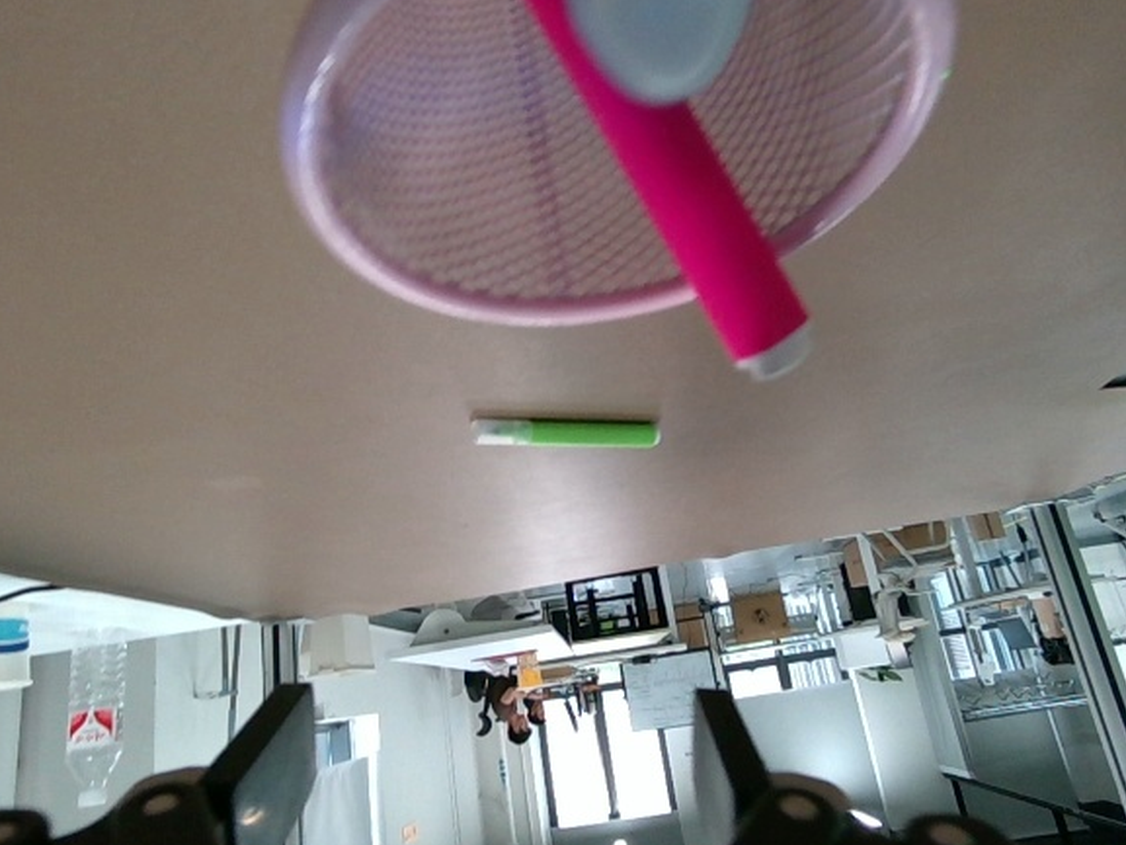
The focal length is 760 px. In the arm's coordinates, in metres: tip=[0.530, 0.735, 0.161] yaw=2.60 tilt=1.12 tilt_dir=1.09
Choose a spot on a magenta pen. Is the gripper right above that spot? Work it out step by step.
Magenta pen: pixel (683, 194)
Where the gripper would land: (445, 111)
Gap right in the picture ≈ 0.041 m
Gap up in the picture ≈ 0.076 m (as if seen from straight overhead; perspective puts the point's pixel below the landing spot)
Picture right, in the arm's axes = (cos(yaw), sin(yaw)) = (cos(2.60), sin(2.60)) = (-0.857, 0.516)
Picture up, in the arm's axes = (-sin(yaw), cos(yaw)) = (-0.516, -0.857)
Move = gap right * picture right + gap up * picture up = 0.041 * (-0.857, 0.516) + 0.076 * (-0.516, -0.857) = (-0.074, -0.044) m
New position = tip + move = (0.530, 0.735) + (-0.074, -0.044) = (0.456, 0.691) m
Distance to move = sqrt((-0.074)^2 + (-0.044)^2) = 0.086 m
Lined up (within 0.02 m)? 0.086 >= 0.02, so no
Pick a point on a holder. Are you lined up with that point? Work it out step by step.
Holder: pixel (440, 182)
Where the gripper would land: (445, 111)
Gap right in the picture ≈ 0.001 m
Gap up in the picture ≈ 0.064 m (as if seen from straight overhead; perspective puts the point's pixel below the landing spot)
Picture right, in the arm's axes = (cos(yaw), sin(yaw)) = (cos(2.60), sin(2.60)) = (-0.857, 0.516)
Picture up, in the arm's axes = (-sin(yaw), cos(yaw)) = (-0.516, -0.857)
Move = gap right * picture right + gap up * picture up = 0.001 * (-0.857, 0.516) + 0.064 * (-0.516, -0.857) = (-0.034, -0.054) m
New position = tip + move = (0.530, 0.735) + (-0.034, -0.054) = (0.496, 0.681) m
Distance to move = sqrt((-0.034)^2 + (-0.054)^2) = 0.064 m
Lined up (within 0.02 m)? 0.064 >= 0.02, so no
